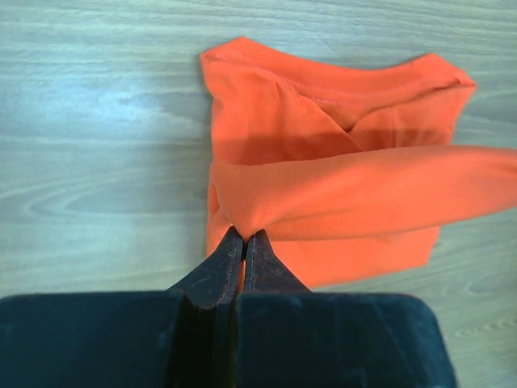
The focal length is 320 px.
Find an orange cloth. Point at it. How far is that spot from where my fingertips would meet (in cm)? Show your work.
Where the fingertips would meet: pixel (248, 233), depth ≈ 14.9 cm
Orange cloth: pixel (292, 153), depth ≈ 25.9 cm
Ahead = object depth - fingertip depth = 25.9 - 14.9 = 11.0 cm
Right of the fingertips ≈ 3.1 cm
Down from the fingertips ≈ -5.3 cm
Straight-line distance = √(ahead² + right² + down²) = √(11.0² + 3.1² + (-5.3)²) = 12.6 cm
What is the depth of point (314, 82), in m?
0.25
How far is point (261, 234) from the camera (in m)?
0.12
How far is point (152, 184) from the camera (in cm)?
24.6
